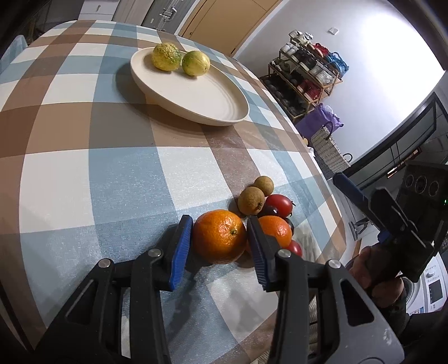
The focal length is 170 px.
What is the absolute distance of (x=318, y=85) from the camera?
1.42 m

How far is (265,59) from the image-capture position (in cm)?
218.8

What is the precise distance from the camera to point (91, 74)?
0.17 metres

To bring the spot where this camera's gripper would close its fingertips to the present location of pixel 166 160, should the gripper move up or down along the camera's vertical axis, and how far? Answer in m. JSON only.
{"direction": "up", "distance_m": 0.050}

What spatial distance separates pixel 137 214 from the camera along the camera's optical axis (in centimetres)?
12.8

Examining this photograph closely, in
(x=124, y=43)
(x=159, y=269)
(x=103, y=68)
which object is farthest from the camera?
(x=124, y=43)

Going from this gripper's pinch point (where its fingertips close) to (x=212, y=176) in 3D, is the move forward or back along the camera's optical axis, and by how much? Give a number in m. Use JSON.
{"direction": "forward", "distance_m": 0.067}

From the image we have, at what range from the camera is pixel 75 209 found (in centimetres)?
9.5

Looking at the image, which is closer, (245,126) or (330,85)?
(245,126)

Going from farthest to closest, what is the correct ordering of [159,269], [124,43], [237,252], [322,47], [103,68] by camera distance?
[322,47], [124,43], [103,68], [237,252], [159,269]

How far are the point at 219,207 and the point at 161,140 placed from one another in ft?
0.32

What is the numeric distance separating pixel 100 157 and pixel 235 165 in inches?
6.54

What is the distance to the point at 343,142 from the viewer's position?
5.048 ft

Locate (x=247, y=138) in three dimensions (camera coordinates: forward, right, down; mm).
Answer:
(293, 49, -65)

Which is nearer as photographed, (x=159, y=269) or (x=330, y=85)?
(x=159, y=269)

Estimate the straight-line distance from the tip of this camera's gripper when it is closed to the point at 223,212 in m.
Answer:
0.008

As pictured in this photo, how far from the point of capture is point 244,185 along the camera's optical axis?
22.2 centimetres

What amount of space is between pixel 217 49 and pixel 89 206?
313.1 centimetres

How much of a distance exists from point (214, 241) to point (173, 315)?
0.235 feet

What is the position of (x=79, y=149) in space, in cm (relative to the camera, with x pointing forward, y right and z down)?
(11.8, -12.9, -2.3)

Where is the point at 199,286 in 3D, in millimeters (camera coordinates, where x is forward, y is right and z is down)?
(122, -17, 93)

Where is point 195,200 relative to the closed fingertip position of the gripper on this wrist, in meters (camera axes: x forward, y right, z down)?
(0.037, -0.024, -0.010)

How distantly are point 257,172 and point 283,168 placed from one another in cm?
8.7

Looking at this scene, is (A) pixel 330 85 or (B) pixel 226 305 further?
(A) pixel 330 85

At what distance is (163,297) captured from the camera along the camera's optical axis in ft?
0.33

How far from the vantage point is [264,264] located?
7.1cm

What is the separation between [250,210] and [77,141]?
0.19 m
